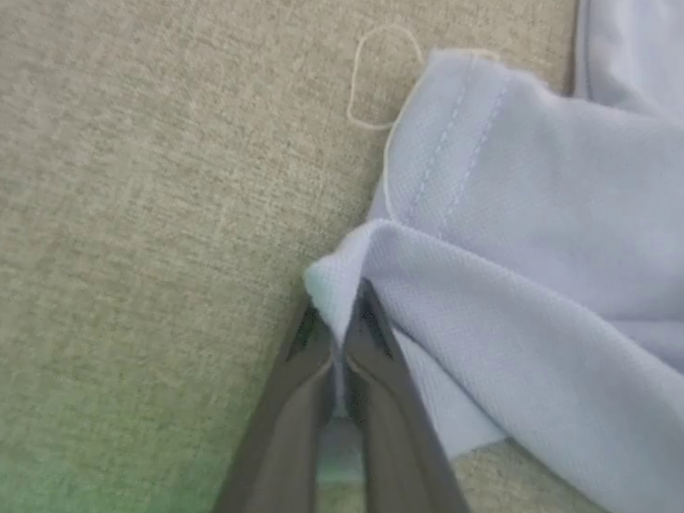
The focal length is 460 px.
Measured from the camera, the farther of pixel column 547, row 483 and pixel column 176, row 463 is pixel column 547, row 483.
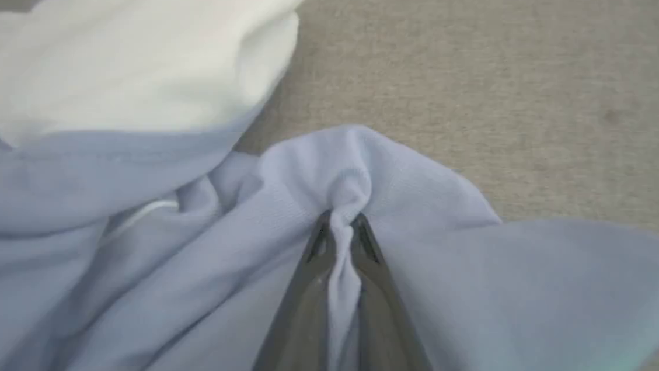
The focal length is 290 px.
Measured from the camera, the farther of pixel column 363, row 252 and pixel column 596, row 195 is pixel column 596, row 195.
